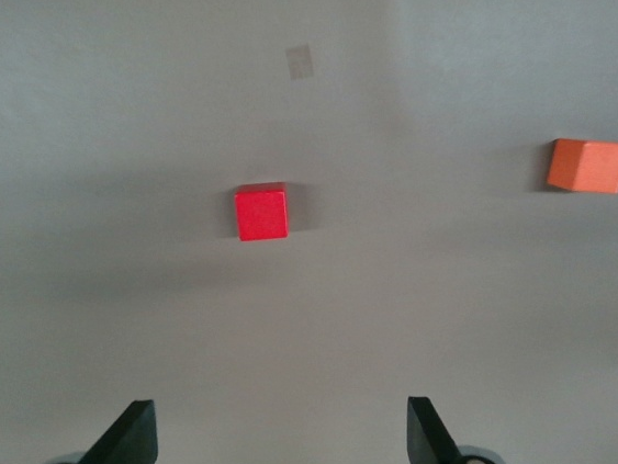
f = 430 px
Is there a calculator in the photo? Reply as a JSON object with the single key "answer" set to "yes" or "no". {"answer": "no"}
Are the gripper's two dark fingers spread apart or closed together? Spread apart
Quick one: the surface at (x=593, y=380) nearer the lens than the orange cube at (x=588, y=165)? (yes/no) no
Give me the depth of the surface at (x=77, y=49). Measure in millimeters. The surface at (x=77, y=49) sits about 413 mm away.
For this image, determine the depth of the surface at (x=80, y=32). Measure in millimeters. Depth: 409 mm.
How much distance separates the camera from the red block at (x=261, y=214)? Measure in millimeters. Around 423 mm.
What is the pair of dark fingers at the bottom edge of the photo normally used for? They are used for gripping and picking up objects.
